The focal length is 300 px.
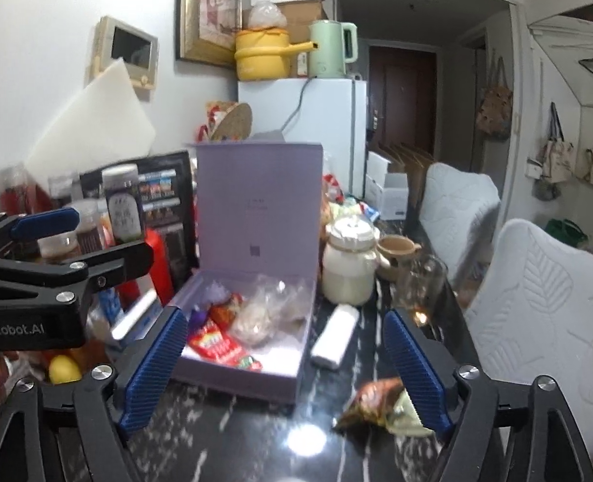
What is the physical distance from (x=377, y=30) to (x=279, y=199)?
333.1cm

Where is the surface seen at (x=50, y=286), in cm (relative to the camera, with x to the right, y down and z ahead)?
(-10.0, 2.0, 9.1)

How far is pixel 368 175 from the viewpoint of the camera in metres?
1.04

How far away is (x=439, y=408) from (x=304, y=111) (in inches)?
44.63

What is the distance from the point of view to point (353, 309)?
1.643 ft

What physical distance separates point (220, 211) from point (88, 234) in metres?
0.23

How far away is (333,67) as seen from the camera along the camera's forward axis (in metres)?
0.99

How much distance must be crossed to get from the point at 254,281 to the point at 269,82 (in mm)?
849

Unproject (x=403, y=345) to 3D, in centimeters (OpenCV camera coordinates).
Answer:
(3.9, 3.8, 10.0)

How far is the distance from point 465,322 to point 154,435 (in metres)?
0.54

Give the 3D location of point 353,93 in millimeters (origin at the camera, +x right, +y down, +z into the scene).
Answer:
(219, -549, 1012)

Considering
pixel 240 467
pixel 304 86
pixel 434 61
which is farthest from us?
pixel 434 61

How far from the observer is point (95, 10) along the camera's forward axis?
15.32 inches

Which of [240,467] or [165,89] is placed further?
[165,89]

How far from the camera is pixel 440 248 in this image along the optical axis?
761 mm

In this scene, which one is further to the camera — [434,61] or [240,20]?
[434,61]

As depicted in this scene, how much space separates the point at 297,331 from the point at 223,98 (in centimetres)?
102.8

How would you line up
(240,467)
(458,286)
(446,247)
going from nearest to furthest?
1. (240,467)
2. (458,286)
3. (446,247)

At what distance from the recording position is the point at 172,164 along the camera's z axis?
0.51 m

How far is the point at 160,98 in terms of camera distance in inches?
28.37

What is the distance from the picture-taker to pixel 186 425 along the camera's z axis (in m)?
0.30

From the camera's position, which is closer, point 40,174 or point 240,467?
point 240,467

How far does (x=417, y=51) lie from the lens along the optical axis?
3.05 m
